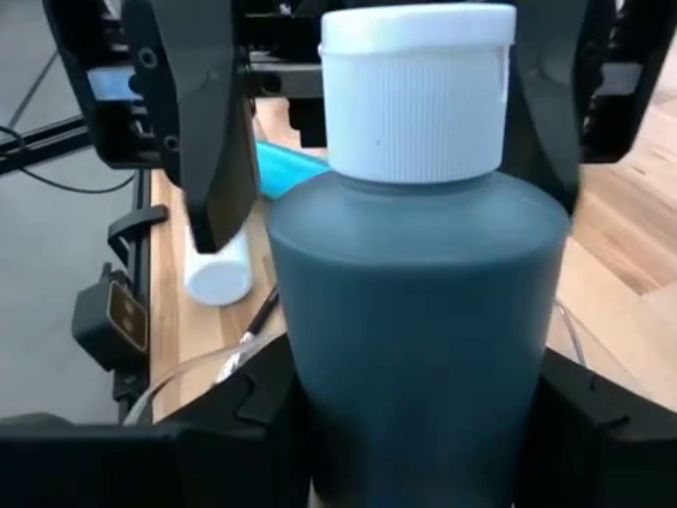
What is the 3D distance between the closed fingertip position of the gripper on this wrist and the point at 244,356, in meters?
0.23

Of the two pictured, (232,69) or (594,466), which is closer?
(594,466)

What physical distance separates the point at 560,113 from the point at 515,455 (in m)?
0.07

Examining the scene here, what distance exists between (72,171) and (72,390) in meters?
1.66

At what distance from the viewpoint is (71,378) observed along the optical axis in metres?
1.48

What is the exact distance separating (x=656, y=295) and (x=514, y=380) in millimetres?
276

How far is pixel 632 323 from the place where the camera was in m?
0.27

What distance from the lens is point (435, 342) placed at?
6.1 cm

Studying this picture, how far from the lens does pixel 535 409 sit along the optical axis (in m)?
0.07

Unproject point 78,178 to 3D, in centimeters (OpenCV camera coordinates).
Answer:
(-143.4, -41.6, 258.5)

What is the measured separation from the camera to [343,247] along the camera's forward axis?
0.06m

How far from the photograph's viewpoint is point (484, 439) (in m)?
0.07

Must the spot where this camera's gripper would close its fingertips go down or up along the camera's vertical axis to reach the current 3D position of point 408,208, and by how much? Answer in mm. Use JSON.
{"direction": "up", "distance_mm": 25}

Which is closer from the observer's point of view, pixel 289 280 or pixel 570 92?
pixel 289 280

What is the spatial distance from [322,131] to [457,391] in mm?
123

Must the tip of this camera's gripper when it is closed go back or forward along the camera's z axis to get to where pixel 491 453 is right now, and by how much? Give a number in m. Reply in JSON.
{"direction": "back", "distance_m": 0.037}

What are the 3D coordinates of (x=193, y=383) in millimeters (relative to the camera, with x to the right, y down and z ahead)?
(-97, 87, 312)

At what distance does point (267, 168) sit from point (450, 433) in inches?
14.69

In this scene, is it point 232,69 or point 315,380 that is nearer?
point 315,380

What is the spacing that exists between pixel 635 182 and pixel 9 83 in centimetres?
480.2

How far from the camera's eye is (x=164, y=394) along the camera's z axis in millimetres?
311

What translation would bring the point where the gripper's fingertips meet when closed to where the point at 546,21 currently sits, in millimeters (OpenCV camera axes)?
(35, -76, 1)

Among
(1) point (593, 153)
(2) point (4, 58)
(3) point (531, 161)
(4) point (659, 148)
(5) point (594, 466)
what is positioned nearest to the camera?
(5) point (594, 466)

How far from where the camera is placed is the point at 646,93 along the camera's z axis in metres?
0.14

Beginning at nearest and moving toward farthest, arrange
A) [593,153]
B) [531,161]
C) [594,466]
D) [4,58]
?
1. [594,466]
2. [531,161]
3. [593,153]
4. [4,58]

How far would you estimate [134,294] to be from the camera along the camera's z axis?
393mm

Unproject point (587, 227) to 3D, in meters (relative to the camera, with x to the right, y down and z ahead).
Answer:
(0.187, -0.020, 0.334)
